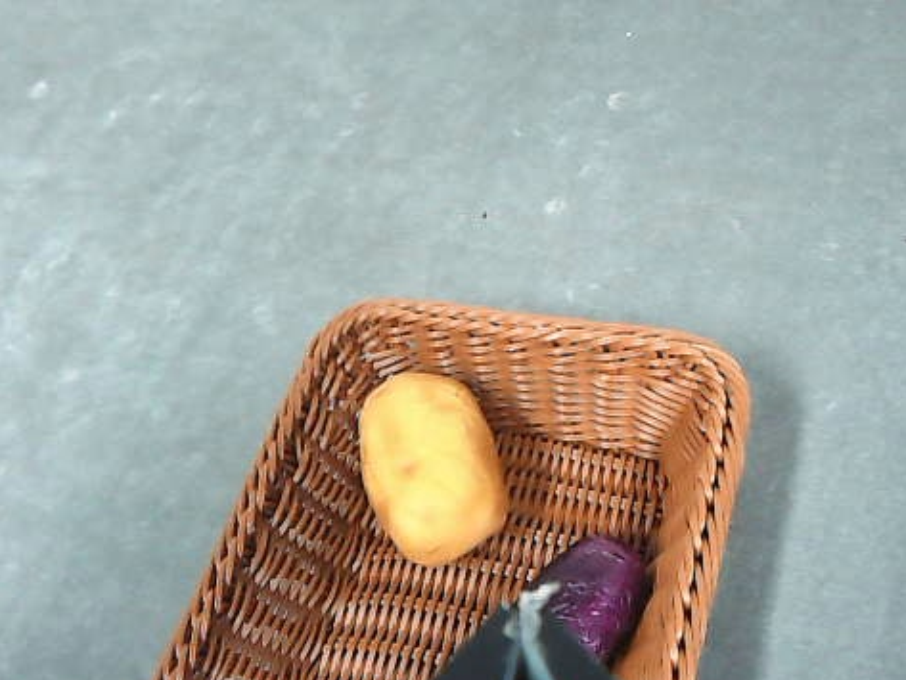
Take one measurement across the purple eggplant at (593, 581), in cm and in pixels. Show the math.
Actual size ~ 3.8 cm
Opposite edges: (566, 553), (636, 624)
Apparent size = sqrt((636 - 566)**2 + (624 - 553)**2) = 100 px
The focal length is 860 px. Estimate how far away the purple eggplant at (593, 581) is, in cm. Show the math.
Depth = focal length * actual size / apparent size = 860 * 3.8 / 100 = 32.7 cm
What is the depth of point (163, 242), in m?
0.519
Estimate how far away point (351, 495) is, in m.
0.391
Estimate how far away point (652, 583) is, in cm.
34.3
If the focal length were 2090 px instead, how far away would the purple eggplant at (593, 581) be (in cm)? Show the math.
Depth = focal length * actual size / apparent size = 2090 * 3.8 / 100 = 79.4 cm
